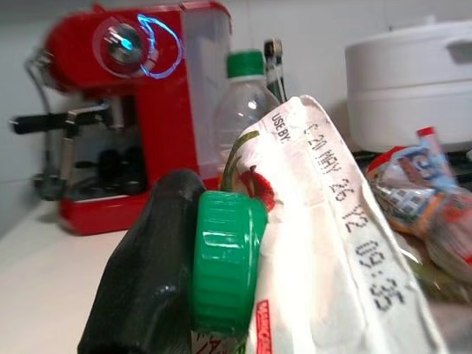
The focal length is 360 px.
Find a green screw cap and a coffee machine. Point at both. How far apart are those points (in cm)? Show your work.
Green screw cap: pixel (231, 218), depth ≈ 6.7 cm
Coffee machine: pixel (146, 66), depth ≈ 41.5 cm
Offset in the image plane ≈ 12.4 cm
Depth offset = 41.5 − 6.7 = 34.8 cm
Straight-line distance = √(offset in the image plane² + depth offset²) = √(12.4² + 34.8²) = 36.9 cm
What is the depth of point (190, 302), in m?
0.061
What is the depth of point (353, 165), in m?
0.068
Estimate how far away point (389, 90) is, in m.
0.468
